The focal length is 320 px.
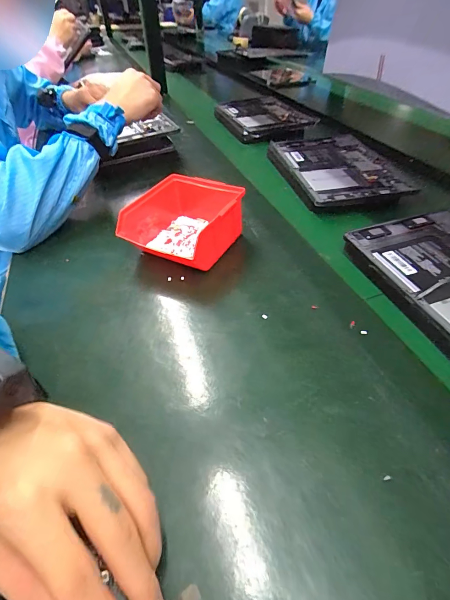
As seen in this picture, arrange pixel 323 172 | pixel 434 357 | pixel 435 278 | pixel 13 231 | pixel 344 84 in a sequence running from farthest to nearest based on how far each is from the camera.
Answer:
pixel 344 84 > pixel 323 172 > pixel 13 231 > pixel 435 278 > pixel 434 357

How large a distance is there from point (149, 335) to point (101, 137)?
344 millimetres

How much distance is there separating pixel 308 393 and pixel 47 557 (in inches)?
8.19

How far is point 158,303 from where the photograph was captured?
37.9cm

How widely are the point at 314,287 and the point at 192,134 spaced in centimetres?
58.7

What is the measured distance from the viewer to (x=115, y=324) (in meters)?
0.356

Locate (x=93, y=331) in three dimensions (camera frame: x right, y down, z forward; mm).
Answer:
(-142, 34, 350)

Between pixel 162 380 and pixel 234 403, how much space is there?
7.2 cm

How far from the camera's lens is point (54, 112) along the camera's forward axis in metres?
0.799

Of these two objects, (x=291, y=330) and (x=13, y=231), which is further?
(x=13, y=231)

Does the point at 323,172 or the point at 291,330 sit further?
the point at 323,172

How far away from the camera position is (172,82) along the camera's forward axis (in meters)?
1.263

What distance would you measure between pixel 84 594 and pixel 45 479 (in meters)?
0.054

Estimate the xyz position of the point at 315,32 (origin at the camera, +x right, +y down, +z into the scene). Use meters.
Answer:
(0.532, -1.566, 1.897)

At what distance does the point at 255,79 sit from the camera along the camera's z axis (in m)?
1.283

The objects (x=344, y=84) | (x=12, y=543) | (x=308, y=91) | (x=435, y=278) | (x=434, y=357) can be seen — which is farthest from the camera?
(x=308, y=91)

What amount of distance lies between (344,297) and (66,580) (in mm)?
323

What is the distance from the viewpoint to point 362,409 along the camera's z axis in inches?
10.70

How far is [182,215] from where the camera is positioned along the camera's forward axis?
19.71 inches

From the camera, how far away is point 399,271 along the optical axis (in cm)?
36.7

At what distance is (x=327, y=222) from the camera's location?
495mm

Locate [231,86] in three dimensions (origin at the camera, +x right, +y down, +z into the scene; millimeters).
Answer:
(27, -920, 1399)

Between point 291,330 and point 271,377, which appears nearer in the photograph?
point 271,377
